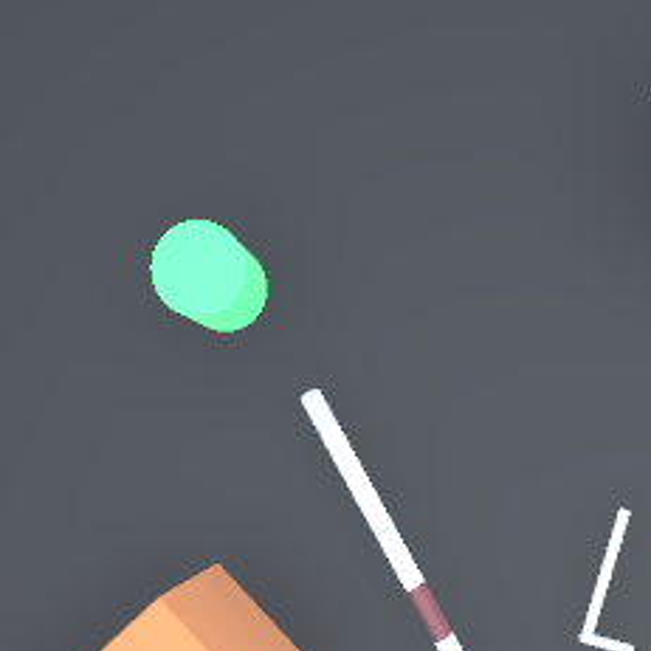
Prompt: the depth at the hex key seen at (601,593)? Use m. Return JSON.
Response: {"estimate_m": 0.198}

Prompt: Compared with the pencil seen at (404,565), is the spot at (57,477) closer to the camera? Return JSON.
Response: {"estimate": false}

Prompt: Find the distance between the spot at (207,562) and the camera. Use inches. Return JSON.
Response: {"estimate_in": 8.8}

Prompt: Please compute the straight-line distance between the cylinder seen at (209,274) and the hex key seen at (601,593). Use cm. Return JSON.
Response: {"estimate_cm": 16.1}

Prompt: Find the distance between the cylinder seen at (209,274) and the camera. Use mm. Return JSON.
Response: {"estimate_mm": 214}

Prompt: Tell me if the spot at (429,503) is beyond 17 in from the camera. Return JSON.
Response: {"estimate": false}

